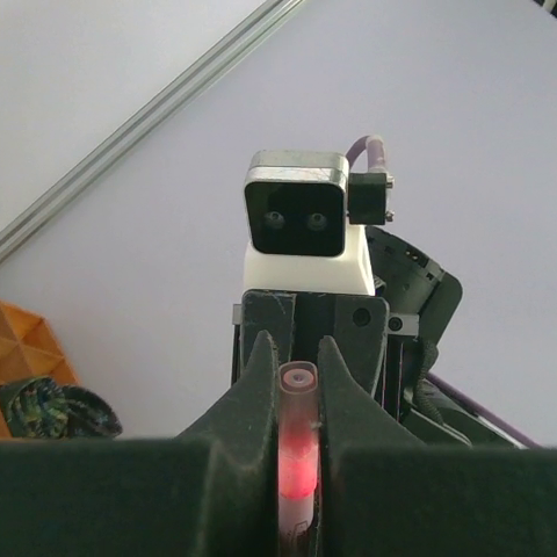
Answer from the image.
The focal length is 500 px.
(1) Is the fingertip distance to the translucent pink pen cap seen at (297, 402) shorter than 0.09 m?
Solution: yes
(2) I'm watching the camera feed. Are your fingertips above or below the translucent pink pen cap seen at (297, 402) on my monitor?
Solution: above
